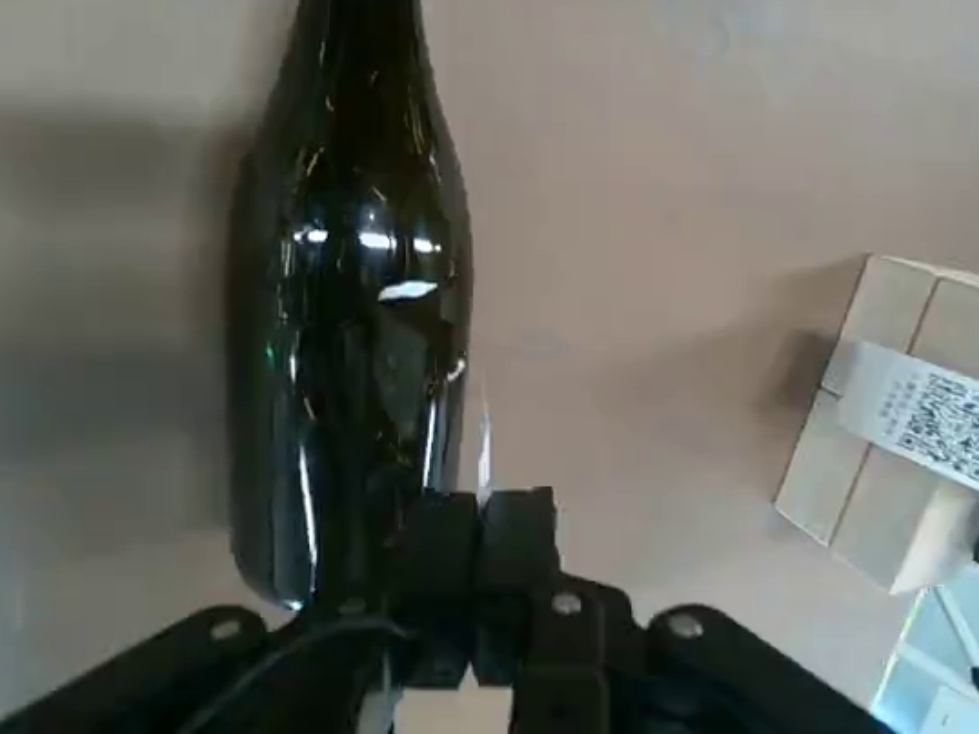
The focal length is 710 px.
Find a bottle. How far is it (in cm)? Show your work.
Pixel: (350, 261)
Edge pixels: (232, 233), (468, 233)
Size in the image = 468 − 232 = 236 px
Actual size ≈ 7.5 cm
Distance from the camera = focal length × actual size / size in the image = 710 × 7.5 / 236 = 22.6 cm
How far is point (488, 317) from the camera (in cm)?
33.5
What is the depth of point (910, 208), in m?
0.475
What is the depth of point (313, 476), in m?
0.228
